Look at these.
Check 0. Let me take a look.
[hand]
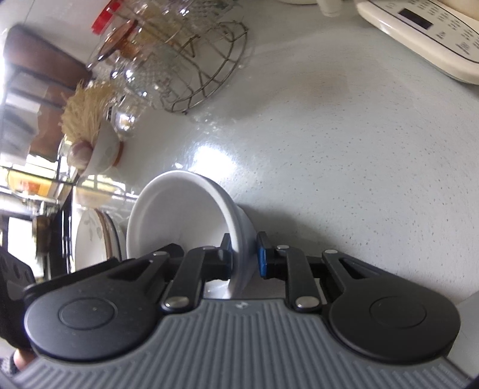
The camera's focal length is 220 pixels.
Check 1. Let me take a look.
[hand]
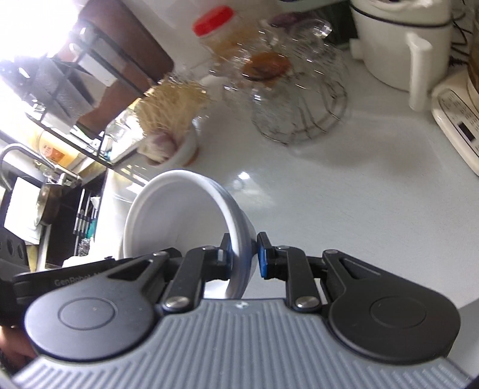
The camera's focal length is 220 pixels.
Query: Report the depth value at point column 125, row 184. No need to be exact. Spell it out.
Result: fifty-two centimetres
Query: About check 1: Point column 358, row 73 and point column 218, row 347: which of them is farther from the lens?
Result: point column 358, row 73
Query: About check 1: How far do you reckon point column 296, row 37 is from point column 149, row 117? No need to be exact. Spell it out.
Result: twenty-nine centimetres
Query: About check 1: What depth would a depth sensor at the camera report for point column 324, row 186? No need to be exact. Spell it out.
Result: twenty-eight centimetres
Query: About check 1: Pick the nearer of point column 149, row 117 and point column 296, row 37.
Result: point column 296, row 37
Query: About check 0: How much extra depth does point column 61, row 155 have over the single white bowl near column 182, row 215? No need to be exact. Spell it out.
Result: thirty-two centimetres
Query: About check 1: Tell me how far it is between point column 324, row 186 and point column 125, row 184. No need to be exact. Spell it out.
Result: forty-eight centimetres
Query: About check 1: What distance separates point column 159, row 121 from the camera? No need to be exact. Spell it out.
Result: thirty-seven centimetres
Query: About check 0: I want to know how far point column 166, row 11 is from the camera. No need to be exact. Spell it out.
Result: eighteen centimetres
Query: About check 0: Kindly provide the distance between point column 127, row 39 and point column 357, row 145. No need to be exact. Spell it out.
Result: twenty-two centimetres
